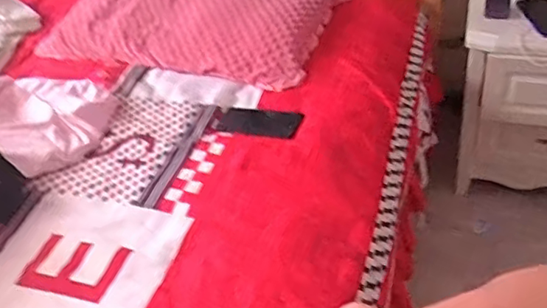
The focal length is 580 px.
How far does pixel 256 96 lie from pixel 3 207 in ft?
1.709

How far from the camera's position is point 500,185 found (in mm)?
1486

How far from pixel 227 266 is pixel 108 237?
0.751 feet

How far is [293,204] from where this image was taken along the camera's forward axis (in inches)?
37.63

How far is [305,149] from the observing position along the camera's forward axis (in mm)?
1059

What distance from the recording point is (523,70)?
1.189 metres

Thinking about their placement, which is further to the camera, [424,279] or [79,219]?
[424,279]

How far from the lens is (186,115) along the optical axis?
1199mm

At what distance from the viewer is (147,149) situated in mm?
1137

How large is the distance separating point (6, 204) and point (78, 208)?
14.2cm

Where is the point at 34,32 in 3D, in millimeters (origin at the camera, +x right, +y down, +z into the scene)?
(-653, -333, 1572)

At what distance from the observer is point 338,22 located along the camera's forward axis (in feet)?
4.425

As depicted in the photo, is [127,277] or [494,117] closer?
[127,277]

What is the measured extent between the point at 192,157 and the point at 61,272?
309 mm

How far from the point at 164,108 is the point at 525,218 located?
3.052 feet

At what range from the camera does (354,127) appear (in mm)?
1083

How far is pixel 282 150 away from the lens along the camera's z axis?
3.543 ft

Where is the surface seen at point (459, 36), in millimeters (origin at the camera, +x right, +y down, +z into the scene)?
(521, -328, 1594)

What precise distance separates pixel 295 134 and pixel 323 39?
12.41 inches

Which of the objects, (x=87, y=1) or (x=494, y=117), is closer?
(x=494, y=117)

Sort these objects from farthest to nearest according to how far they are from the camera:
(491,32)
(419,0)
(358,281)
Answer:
(419,0) > (491,32) > (358,281)

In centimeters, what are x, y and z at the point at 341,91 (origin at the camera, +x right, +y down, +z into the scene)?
(13.8, -12.5, 115.8)

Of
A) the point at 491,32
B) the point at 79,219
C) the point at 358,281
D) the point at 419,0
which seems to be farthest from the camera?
the point at 419,0
